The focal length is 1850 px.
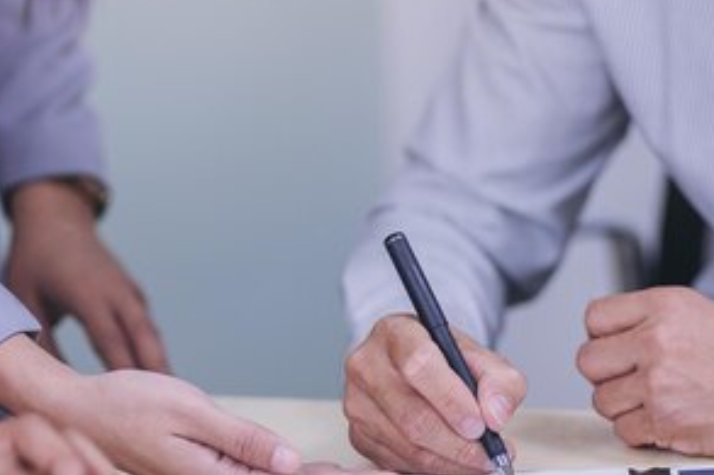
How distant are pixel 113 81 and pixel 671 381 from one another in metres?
1.86

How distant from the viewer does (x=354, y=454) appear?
1359 millimetres

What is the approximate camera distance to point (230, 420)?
1212mm

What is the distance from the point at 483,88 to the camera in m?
1.77

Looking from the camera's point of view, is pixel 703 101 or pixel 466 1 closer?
pixel 703 101

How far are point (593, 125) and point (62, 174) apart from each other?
0.52 m

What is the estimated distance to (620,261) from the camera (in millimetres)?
2055

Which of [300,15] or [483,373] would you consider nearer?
[483,373]

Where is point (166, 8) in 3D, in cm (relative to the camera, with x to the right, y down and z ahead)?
(-31, -37, 304)

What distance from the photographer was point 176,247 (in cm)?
310

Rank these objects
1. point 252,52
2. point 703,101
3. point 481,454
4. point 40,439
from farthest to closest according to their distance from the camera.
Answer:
point 252,52
point 703,101
point 481,454
point 40,439

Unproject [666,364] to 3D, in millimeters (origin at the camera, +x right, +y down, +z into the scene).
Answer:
(226, 92, 1351)

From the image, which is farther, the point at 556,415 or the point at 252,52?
the point at 252,52

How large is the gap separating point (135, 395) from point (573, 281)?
2.10 metres

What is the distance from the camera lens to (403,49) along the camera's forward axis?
314 cm

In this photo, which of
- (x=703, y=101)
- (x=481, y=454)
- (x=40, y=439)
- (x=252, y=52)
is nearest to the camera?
(x=40, y=439)

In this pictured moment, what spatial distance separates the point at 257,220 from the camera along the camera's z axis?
3113 millimetres

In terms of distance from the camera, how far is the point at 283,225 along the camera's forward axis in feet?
10.3

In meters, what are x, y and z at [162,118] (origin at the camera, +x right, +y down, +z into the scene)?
(-0.32, -0.20, 3.05)

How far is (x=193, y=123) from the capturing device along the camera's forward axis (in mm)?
3057

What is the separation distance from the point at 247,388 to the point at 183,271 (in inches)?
9.1

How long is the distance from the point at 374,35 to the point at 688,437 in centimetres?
189

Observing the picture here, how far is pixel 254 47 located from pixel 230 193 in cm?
25
